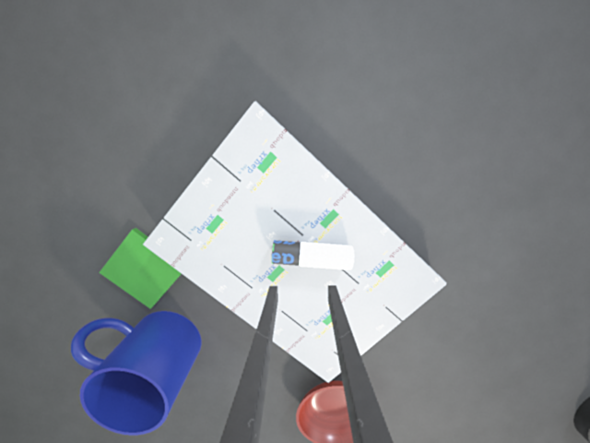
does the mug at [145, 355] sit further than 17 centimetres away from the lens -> Yes
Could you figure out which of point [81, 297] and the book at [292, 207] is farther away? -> Point [81, 297]
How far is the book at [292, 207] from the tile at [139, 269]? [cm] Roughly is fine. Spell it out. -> Eighteen centimetres
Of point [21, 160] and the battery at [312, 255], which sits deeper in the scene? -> Point [21, 160]
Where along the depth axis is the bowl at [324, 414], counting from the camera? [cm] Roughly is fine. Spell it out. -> Thirty-two centimetres
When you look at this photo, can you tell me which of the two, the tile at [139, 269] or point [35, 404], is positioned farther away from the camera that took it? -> Point [35, 404]
